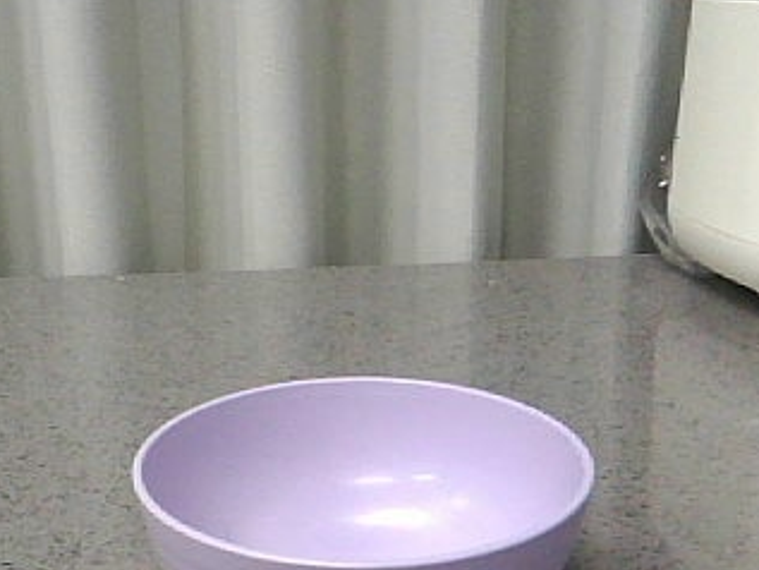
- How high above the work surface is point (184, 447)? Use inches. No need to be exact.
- 2 in
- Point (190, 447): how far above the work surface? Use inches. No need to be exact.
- 2 in
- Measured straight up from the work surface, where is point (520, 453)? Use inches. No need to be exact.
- 2 in
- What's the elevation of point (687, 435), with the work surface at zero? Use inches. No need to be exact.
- 0 in
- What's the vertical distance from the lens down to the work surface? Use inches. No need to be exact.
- 8 in
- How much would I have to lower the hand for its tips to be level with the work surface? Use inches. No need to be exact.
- 5 in
